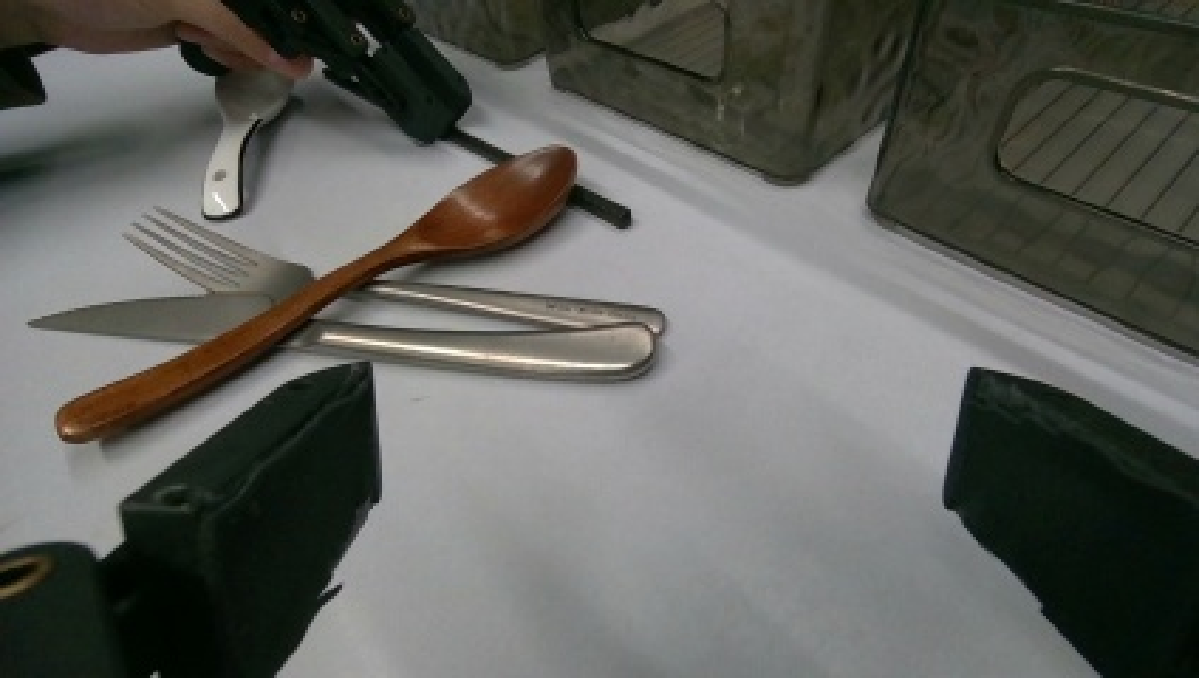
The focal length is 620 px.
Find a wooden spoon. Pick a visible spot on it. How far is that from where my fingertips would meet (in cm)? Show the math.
Where the fingertips would meet: at (647, 374), depth ≈ 11.2 cm
Wooden spoon: at (504, 204), depth ≈ 21.7 cm
Forward = object depth - fingertip depth = 21.7 - 11.2 = 10.5 cm
Right of the fingertips ≈ -4.2 cm
Down from the fingertips ≈ -5.4 cm
Straight-line distance = √(forward² + right² + down²) = √(10.5² + (-4.2)² + (-5.4)²) = 12.5 cm
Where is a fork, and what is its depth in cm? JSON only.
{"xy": [227, 266], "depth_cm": 23.0}
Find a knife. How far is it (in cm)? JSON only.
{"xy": [598, 354], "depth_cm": 18.0}
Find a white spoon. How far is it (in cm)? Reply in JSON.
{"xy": [253, 91], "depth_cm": 30.7}
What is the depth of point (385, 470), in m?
0.166
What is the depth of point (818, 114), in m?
0.216
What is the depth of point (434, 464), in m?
0.166
